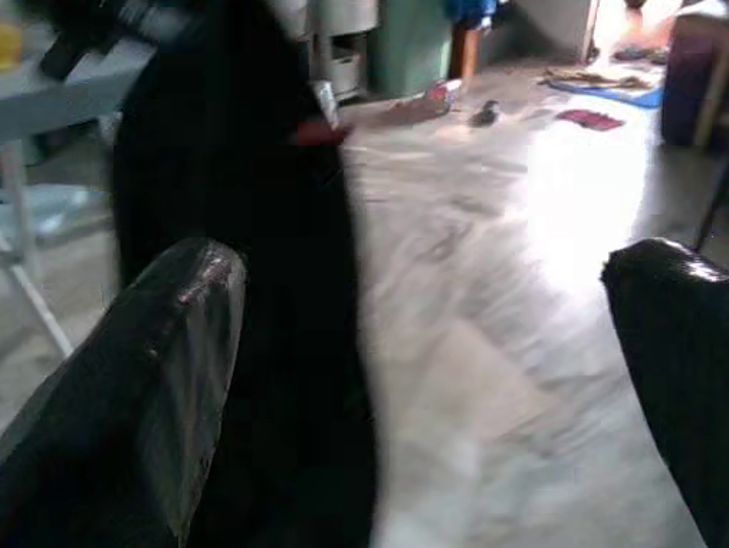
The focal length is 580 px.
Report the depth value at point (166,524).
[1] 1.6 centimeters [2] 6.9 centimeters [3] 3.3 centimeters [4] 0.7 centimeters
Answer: 2
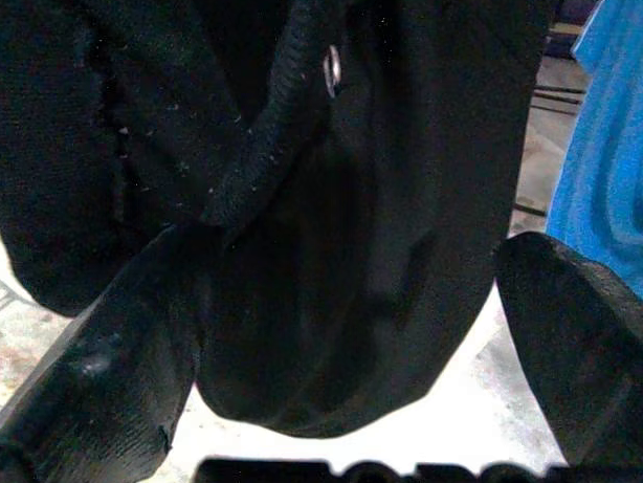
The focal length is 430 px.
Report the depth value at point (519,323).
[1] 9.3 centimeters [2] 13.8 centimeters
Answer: 1
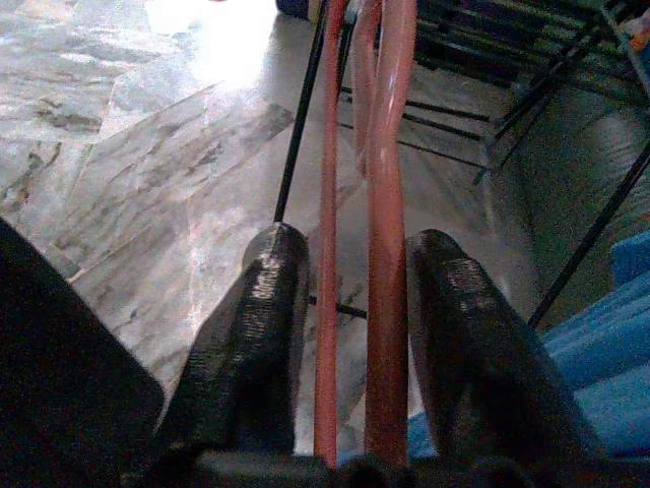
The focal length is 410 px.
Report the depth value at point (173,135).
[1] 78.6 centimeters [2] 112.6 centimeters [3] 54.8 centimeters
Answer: 2
